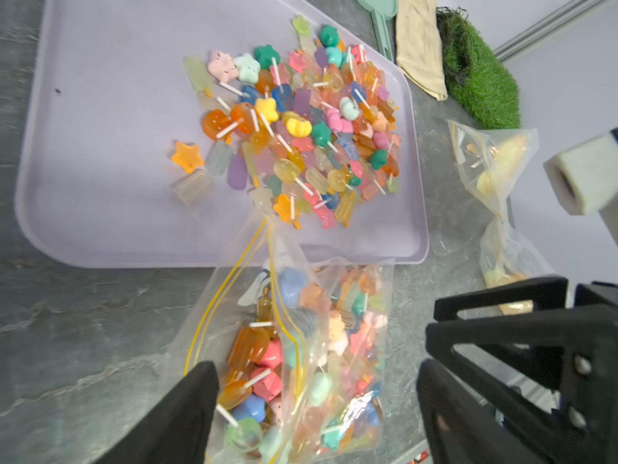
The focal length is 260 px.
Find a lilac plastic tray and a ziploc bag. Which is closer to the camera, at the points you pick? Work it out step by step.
Lilac plastic tray: at (101, 213), depth ≈ 16.0 cm
Ziploc bag: at (274, 352), depth ≈ 19.2 cm
Depths: 16.0 < 19.2
Closer: lilac plastic tray
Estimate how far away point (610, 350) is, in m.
0.09
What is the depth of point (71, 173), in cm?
15.4
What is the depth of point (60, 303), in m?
0.14
